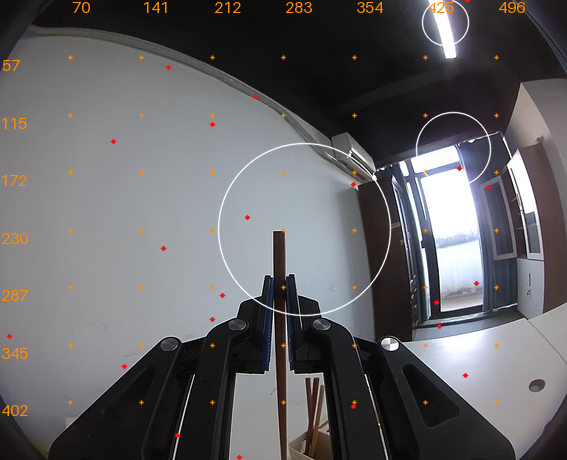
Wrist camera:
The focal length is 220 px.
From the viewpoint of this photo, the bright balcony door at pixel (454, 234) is 7.1 ft away.
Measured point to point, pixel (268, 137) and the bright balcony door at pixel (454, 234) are 8.4 ft apart.
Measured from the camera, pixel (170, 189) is 2.4 ft away.
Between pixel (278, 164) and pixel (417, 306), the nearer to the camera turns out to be pixel (278, 164).
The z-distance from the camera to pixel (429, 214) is 7.9 ft.
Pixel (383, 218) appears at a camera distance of 6.3 ft.
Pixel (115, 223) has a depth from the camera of 1.8 ft.
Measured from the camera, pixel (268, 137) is 4.0 ft away.
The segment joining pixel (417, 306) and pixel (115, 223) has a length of 8.8 ft.
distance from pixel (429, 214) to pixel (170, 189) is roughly 9.5 ft
